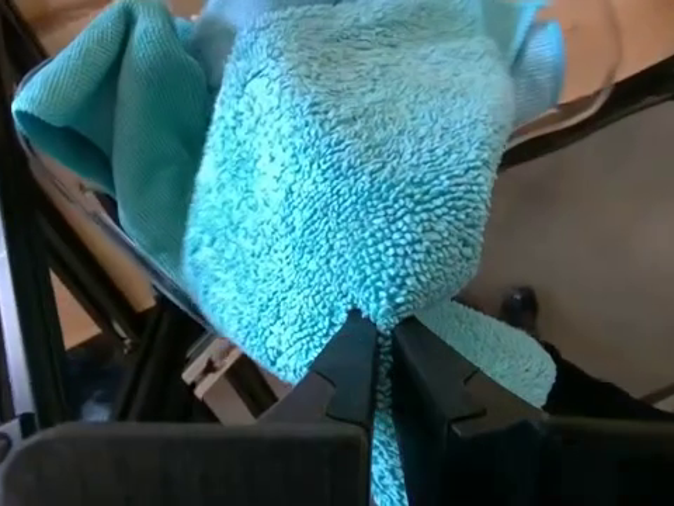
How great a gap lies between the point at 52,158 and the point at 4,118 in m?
0.030

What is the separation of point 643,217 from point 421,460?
170.8 cm

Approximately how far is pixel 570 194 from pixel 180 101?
1432 millimetres

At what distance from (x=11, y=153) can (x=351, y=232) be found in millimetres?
172

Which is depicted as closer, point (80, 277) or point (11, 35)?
point (11, 35)

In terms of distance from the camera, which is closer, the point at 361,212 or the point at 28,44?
the point at 361,212

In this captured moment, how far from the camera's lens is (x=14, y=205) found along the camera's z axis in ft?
0.620

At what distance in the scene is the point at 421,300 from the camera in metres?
0.099

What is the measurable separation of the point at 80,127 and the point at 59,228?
0.134m

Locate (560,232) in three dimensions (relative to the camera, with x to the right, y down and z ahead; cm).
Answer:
(71.3, -6.5, 143.6)

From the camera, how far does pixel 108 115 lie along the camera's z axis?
20.1 cm

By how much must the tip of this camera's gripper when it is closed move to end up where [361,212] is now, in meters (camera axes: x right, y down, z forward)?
(-0.005, -0.030, 0.003)

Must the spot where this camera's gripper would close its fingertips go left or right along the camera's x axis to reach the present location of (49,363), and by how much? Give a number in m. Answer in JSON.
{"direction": "left", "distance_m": 0.120}

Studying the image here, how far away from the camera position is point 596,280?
153.1cm

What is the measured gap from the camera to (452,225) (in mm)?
103

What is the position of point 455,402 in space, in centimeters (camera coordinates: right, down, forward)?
(1.7, 2.1, 6.4)

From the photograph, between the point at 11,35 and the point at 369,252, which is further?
the point at 11,35

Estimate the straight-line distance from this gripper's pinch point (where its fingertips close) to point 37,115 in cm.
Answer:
16.9

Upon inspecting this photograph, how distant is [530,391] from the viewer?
11.7 centimetres

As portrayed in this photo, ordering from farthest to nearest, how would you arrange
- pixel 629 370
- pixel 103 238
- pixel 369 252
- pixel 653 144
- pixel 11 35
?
1. pixel 629 370
2. pixel 653 144
3. pixel 103 238
4. pixel 11 35
5. pixel 369 252

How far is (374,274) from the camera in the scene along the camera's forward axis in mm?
104

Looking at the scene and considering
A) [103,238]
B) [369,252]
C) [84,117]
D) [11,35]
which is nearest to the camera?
[369,252]

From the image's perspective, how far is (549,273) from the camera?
149.4 centimetres

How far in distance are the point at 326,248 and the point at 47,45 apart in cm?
26.8

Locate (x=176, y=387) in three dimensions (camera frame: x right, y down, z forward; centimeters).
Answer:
(-8.9, 7.4, 25.1)

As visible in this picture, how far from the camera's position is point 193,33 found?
0.222 metres

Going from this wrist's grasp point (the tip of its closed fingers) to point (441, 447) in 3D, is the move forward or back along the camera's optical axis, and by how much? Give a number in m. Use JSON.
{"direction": "back", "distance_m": 0.047}
